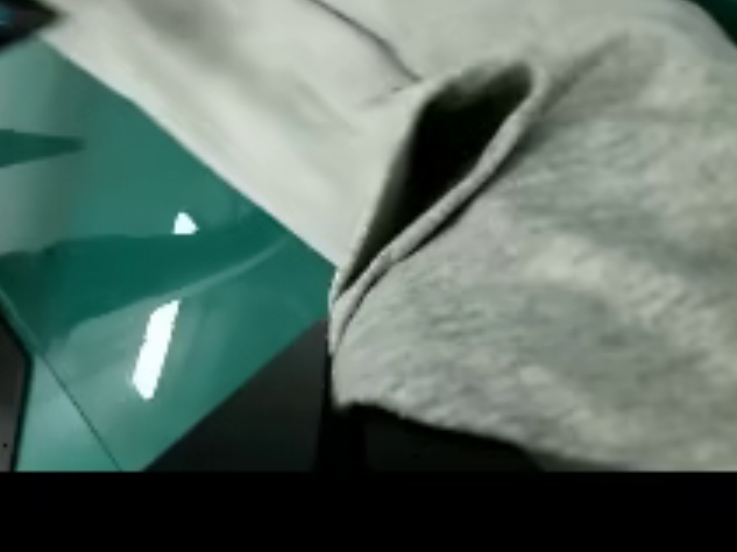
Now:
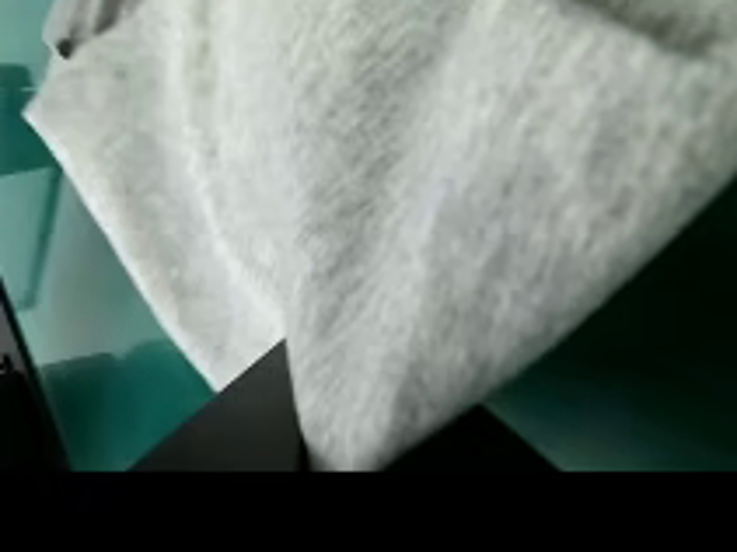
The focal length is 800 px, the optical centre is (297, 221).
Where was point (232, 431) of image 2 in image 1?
on the gripper
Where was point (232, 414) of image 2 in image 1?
on the gripper
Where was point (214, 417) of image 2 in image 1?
on the gripper
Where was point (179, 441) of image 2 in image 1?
on the gripper
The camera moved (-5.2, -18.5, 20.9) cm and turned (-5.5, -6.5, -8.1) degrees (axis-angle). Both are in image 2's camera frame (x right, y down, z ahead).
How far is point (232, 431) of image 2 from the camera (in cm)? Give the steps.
In image 1: it moves with the camera, so can't triangulate
Depth by eye ≈ 11.3 cm
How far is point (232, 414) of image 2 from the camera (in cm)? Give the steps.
In image 1: it moves with the camera, so can't triangulate
Depth by eye ≈ 11.8 cm
